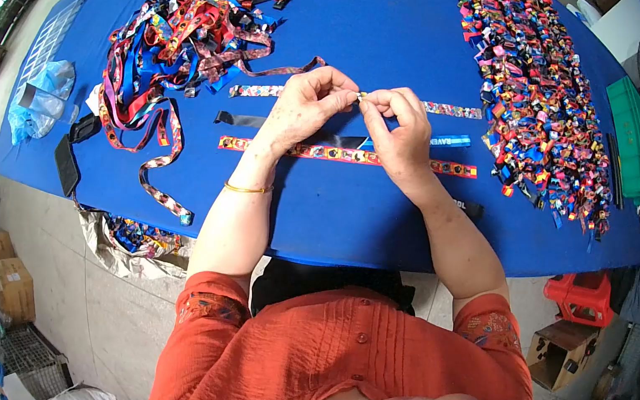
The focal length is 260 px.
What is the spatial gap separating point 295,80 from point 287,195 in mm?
175

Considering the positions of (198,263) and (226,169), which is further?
(226,169)

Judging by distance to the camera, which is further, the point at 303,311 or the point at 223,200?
the point at 223,200

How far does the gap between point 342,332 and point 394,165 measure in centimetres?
21.0

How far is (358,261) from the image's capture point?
1.352 feet

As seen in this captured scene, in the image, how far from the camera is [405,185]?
12.52 inches

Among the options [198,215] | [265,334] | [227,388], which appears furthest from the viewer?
[198,215]

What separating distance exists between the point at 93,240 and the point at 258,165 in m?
0.940

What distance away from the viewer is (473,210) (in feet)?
1.248

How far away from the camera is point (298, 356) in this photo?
0.224m

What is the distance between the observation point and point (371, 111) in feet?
1.019

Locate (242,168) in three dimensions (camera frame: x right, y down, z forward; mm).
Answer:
(-98, -40, 317)

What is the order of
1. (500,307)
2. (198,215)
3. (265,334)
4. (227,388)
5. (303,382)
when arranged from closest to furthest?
(227,388)
(303,382)
(265,334)
(500,307)
(198,215)

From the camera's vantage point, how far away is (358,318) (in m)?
0.296

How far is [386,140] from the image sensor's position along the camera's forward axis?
30.5 cm

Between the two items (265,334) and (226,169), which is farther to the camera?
(226,169)

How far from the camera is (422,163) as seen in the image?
300 millimetres

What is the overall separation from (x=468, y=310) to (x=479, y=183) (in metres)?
0.215

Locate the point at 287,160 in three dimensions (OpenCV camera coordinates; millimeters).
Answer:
(-51, -61, 396)

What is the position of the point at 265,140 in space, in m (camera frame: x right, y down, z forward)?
(-0.066, -0.072, 0.304)

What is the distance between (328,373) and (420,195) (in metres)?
0.240

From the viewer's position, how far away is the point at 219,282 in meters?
0.314

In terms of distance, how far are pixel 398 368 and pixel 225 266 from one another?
0.850ft
